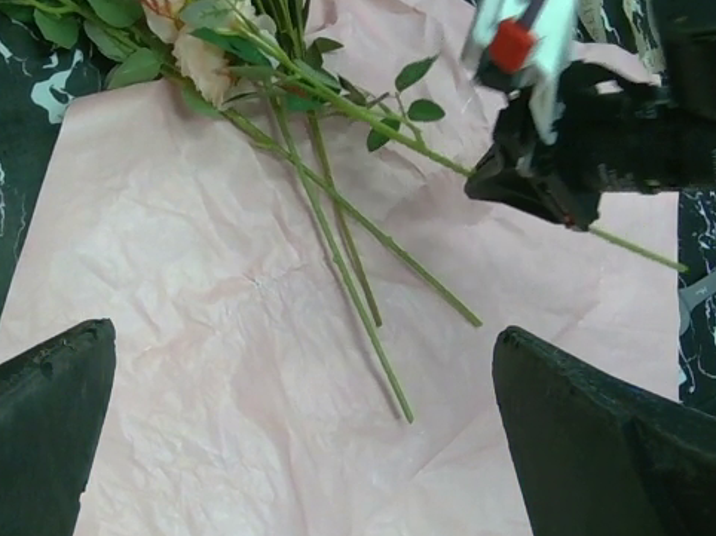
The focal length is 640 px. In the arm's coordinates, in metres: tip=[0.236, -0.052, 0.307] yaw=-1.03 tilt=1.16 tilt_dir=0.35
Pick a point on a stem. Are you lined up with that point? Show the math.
Stem: at (281, 118)
Spot straight below the gripper: (121, 385)
Gap right in the picture ≈ 0.096 m
Gap up in the picture ≈ 0.192 m
Picture right, in the arm's axes = (cos(yaw), sin(yaw)) = (cos(-1.03), sin(-1.03)) = (0.515, -0.857)
Picture up, in the arm's axes = (-sin(yaw), cos(yaw)) = (0.857, 0.515)
Move = gap right × picture right + gap up × picture up = 0.096 × (0.515, -0.857) + 0.192 × (0.857, 0.515) = (0.214, 0.017) m
Target = tip + move = (0.236, -0.052) + (0.214, 0.017) = (0.450, -0.035) m
Length of the move = √(0.214² + 0.017²) = 0.215 m
Lined up (within 0.02 m)? 0.215 ≥ 0.02, so no
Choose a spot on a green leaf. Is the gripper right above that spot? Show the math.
Green leaf: at (416, 70)
Spot straight below the gripper: (121, 385)
Gap right in the picture ≈ 0.208 m
Gap up in the picture ≈ 0.252 m
Picture right, in the arm's axes = (cos(yaw), sin(yaw)) = (cos(-1.03), sin(-1.03)) = (0.515, -0.857)
Picture up, in the arm's axes = (-sin(yaw), cos(yaw)) = (0.857, 0.515)
Move = gap right × picture right + gap up × picture up = 0.208 × (0.515, -0.857) + 0.252 × (0.857, 0.515) = (0.323, -0.048) m
Target = tip + move = (0.236, -0.052) + (0.323, -0.048) = (0.559, -0.100) m
Length of the move = √(0.323² + (-0.048)²) = 0.327 m
Lined up (within 0.02 m)? 0.327 ≥ 0.02, so no
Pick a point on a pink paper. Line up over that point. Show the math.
Pink paper: at (277, 501)
Spot straight below the gripper: (121, 385)
Gap right in the picture ≈ 0.102 m
Gap up in the picture ≈ -0.073 m
Picture right, in the arm's axes = (cos(yaw), sin(yaw)) = (cos(-1.03), sin(-1.03)) = (0.515, -0.857)
Picture up, in the arm's axes = (-sin(yaw), cos(yaw)) = (0.857, 0.515)
Move = gap right × picture right + gap up × picture up = 0.102 × (0.515, -0.857) + (-0.073) × (0.857, 0.515) = (-0.010, -0.125) m
Target = tip + move = (0.236, -0.052) + (-0.010, -0.125) = (0.226, -0.177) m
Length of the move = √((-0.010)² + (-0.125)²) = 0.125 m
Lined up before moving (within 0.02 m)? 0.125 ≥ 0.02, so no
